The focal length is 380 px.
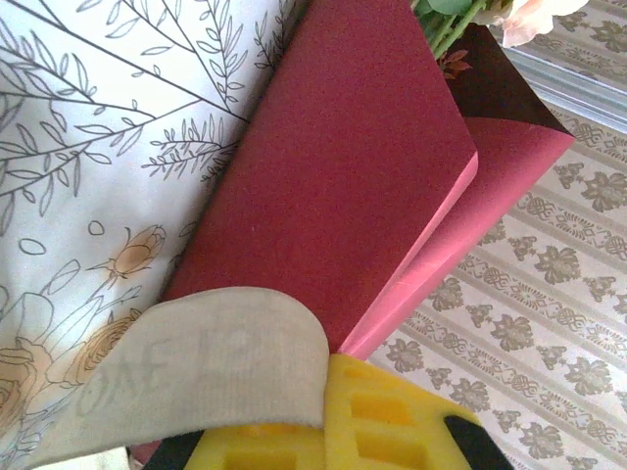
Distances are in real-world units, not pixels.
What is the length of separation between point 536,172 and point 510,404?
0.67 meters

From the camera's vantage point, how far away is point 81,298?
0.11m

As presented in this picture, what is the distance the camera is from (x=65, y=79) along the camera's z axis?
0.07 m

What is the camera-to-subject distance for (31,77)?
0.217 feet

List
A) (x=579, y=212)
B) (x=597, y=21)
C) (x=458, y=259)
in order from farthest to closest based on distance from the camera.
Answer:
(x=579, y=212)
(x=597, y=21)
(x=458, y=259)

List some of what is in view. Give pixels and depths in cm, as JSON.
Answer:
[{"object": "rolled maroon paper", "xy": [333, 186], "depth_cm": 11.1}]

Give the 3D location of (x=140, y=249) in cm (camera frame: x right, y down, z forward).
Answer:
(-5.5, 0.4, 11.8)

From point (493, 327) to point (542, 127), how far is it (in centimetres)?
62.0

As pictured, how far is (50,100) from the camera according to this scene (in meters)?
0.07

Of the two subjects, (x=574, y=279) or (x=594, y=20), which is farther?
(x=574, y=279)

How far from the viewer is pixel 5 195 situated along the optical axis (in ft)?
0.24

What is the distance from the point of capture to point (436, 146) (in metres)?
0.10

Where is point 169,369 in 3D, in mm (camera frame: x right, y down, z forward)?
(-26, 23, 66)

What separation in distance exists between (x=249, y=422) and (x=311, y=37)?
0.10 meters

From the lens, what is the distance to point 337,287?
0.11 meters

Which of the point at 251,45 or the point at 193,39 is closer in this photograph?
the point at 193,39

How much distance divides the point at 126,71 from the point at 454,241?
12.0 cm

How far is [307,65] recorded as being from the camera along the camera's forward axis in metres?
0.11
